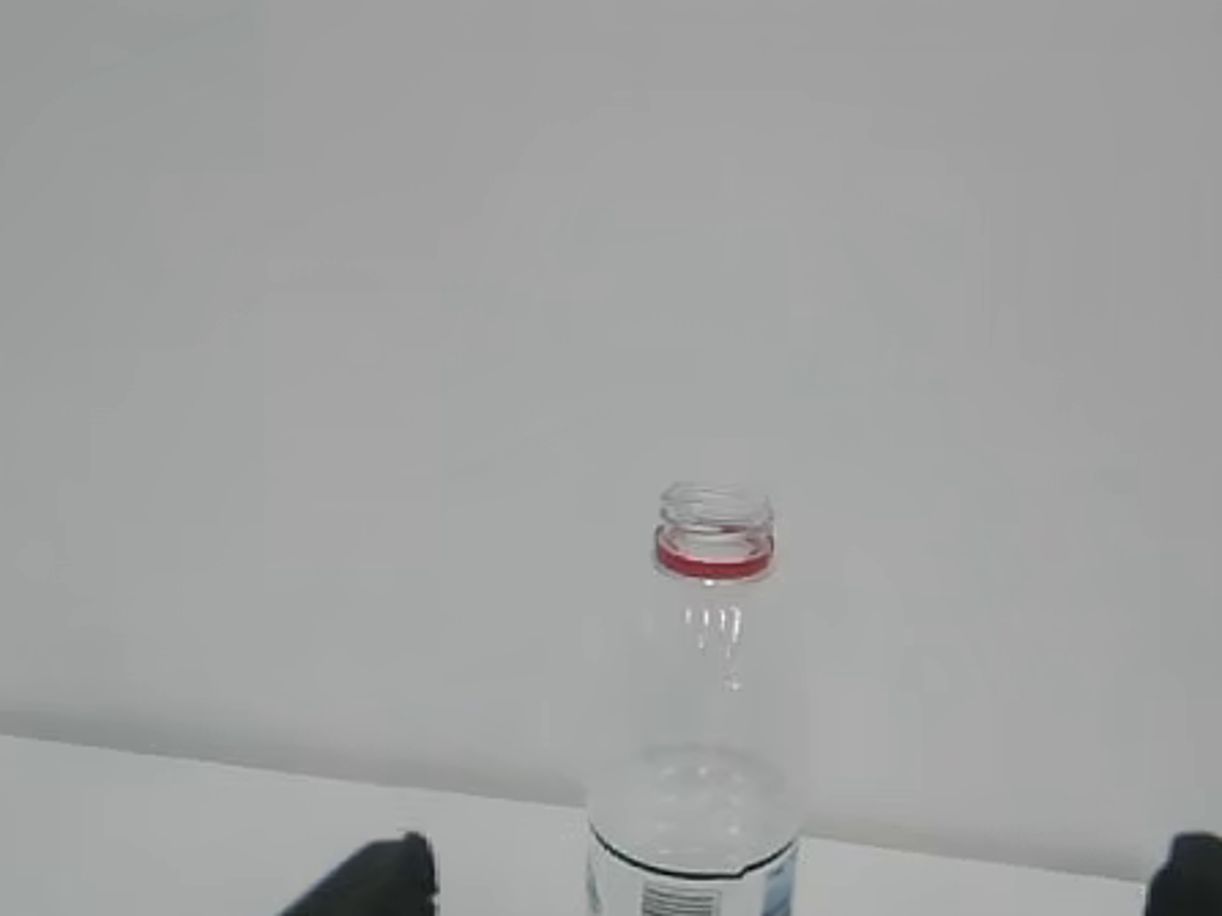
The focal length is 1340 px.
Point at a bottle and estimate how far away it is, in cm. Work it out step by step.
Pixel: (695, 780)
Edge pixels: (592, 834), (797, 841)
Size in pixels = √((797 - 592)² + (841 - 834)²) = 205 px
Physical size ≈ 5.7 cm
Distance = focal length × physical size / size in pixels = 1340 × 5.7 / 205 = 37.3 cm
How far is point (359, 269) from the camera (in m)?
0.527
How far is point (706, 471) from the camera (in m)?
0.544
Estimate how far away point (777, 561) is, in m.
0.556
